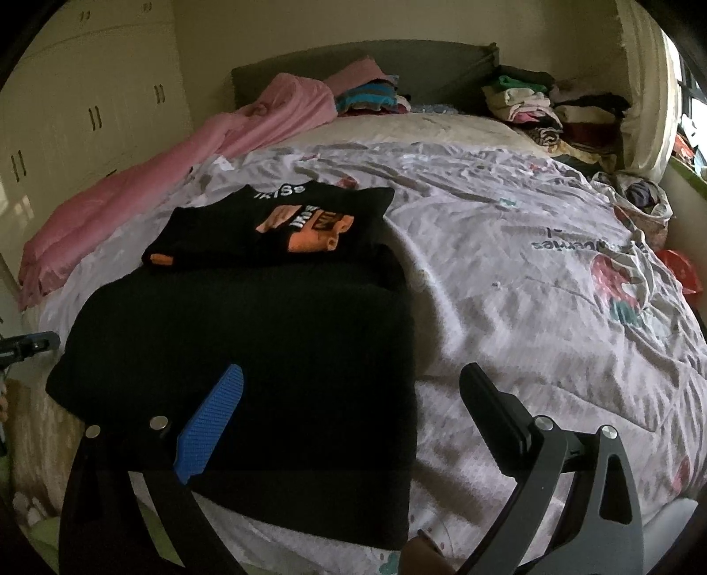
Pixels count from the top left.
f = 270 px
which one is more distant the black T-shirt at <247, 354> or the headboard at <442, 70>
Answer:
the headboard
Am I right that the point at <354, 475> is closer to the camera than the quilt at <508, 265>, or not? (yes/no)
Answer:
yes
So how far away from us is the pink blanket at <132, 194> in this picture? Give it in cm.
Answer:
54.5 centimetres
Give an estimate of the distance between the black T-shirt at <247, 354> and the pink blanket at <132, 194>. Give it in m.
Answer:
0.716 metres
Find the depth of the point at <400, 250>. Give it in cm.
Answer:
27.2 centimetres
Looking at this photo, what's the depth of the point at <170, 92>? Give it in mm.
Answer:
1695 millimetres
